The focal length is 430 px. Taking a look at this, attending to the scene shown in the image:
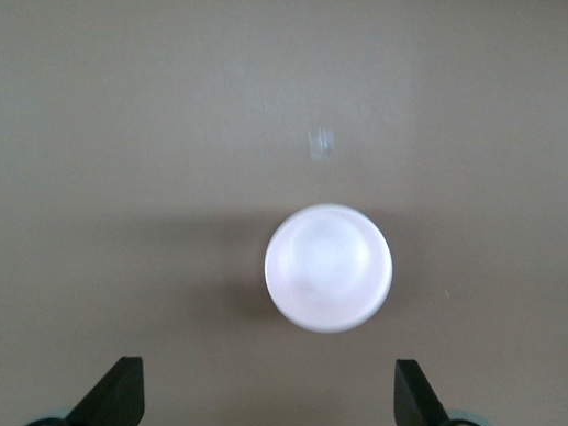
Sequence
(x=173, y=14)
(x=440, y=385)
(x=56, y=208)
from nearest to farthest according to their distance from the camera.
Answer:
1. (x=173, y=14)
2. (x=56, y=208)
3. (x=440, y=385)

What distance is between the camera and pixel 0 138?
0.427 metres

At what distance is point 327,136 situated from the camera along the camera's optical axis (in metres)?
0.431

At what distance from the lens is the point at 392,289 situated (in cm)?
45.7

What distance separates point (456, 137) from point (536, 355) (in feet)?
0.867

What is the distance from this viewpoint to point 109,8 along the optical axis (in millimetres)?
410

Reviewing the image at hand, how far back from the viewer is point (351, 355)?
1.534 ft

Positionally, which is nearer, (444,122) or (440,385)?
(444,122)

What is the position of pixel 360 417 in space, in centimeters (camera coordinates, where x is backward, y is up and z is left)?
(-47.8, -23.1, -8.7)

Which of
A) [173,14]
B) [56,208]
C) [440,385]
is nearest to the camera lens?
[173,14]

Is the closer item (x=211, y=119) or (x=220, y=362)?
(x=211, y=119)

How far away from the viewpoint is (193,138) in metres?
0.430

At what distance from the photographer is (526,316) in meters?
0.463

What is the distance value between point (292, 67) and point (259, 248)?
187mm

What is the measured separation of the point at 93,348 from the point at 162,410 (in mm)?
100

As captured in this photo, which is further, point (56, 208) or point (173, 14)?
point (56, 208)

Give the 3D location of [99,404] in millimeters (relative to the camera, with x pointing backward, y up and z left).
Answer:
(-121, -54, 52)

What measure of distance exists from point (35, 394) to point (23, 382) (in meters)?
0.018

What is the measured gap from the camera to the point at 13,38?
0.413 m

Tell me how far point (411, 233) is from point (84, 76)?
1.203 feet

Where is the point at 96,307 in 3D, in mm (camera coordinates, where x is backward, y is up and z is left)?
(-455, -100, 198)

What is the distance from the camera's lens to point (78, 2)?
1.340 ft

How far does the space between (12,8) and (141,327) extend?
0.339 meters
